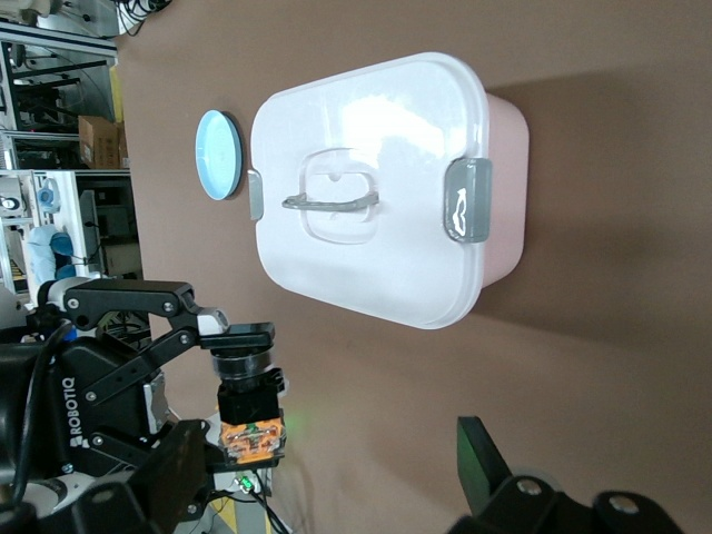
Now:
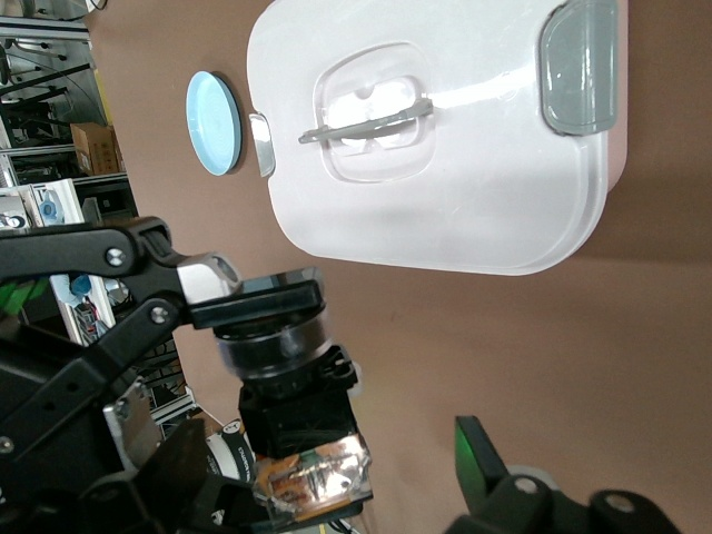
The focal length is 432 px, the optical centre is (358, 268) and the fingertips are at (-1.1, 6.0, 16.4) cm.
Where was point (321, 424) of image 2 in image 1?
[260, 409]
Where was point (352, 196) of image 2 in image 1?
[317, 249]
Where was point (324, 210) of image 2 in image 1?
[295, 256]
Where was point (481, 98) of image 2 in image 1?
[408, 203]
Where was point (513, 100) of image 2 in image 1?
[427, 210]
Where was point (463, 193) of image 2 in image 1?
[393, 264]
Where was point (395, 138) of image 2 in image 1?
[352, 215]
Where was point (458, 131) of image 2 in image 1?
[393, 221]
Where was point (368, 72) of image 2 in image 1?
[339, 163]
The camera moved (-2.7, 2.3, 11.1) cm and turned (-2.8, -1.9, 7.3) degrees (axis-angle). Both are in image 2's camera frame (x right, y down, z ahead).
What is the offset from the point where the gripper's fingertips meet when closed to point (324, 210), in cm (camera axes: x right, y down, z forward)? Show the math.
In image 1: (295, 256)
Lens distortion: small
Corrected for the turn = (295, 256) rotated by (2.8, 1.9, -7.3) degrees = (307, 242)
Disparity in y = 242 - 210 = 32 px
Pixels from centre = 242 - 268 = -26 px
Depth = (focal length × move down - pixels from centre × move ahead) / disparity = (432 × 2.3 - (-26) × 11.1) / 32 = (993.6 - (-288.6)) / 32 = 1282.2 / 32 = 40.1 cm
Right of the camera = (x - centre x) × depth / focal length = (324 - 358) × 40.1 / 432 = -3.2 cm
Down from the camera = (y - centre y) × depth / focal length = (210 - 268) × 40.1 / 432 = -5.4 cm
From the fingertips = (right, down, depth) - fingertips = (-3.2, -5.4, 40.1) - (-1.1, 6.0, 16.4) = (-2.1, -11.4, 23.7) cm
If I closed now, would that point be between the fingertips? no
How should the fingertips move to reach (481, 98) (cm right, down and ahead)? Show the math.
In image 1: (408, 203)
Lens distortion: small
Corrected for the turn = (408, 203) rotated by (2.8, 1.9, -7.3) degrees = (413, 174)
Disparity in y = 174 - 98 = 76 px
Pixels from centre = 174 - 268 = -94 px
Depth = (focal length × move down - pixels from centre × move ahead) / disparity = (432 × 2.3 - (-94) × 11.1) / 76 = (993.6 - (-1043.4)) / 76 = 2037 / 76 = 26.8 cm
Right of the camera = (x - centre x) × depth / focal length = (481 - 358) × 26.8 / 432 = 7.6 cm
Down from the camera = (y - centre y) × depth / focal length = (98 - 268) × 26.8 / 432 = -10.5 cm
From the fingertips = (right, down, depth) - fingertips = (7.6, -10.5, 26.8) - (-1.1, 6.0, 16.4) = (8.7, -16.5, 10.4) cm
If I closed now, would that point be between the fingertips? no
